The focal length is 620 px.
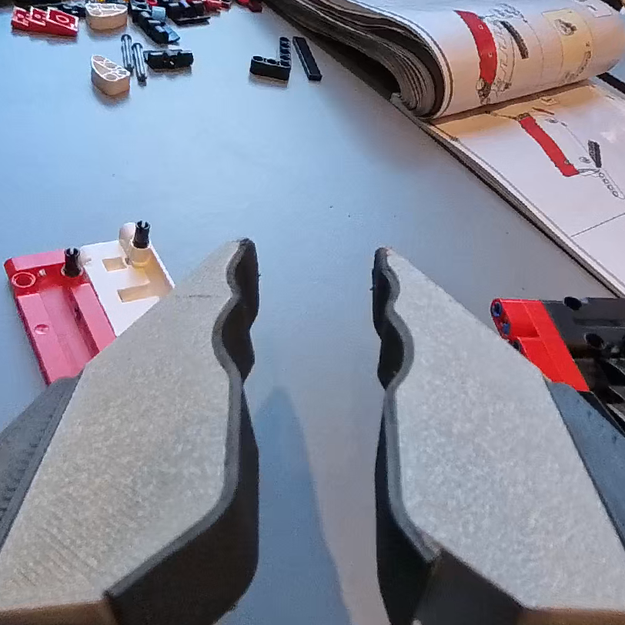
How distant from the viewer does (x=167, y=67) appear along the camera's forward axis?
34.3cm

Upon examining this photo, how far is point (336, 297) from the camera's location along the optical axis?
0.253 meters

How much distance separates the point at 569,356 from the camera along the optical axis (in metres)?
0.190

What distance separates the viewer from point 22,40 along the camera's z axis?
1.071ft

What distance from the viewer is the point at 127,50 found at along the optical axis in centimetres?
33.7

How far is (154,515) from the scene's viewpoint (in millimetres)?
73

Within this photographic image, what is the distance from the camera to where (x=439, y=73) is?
34.5 centimetres
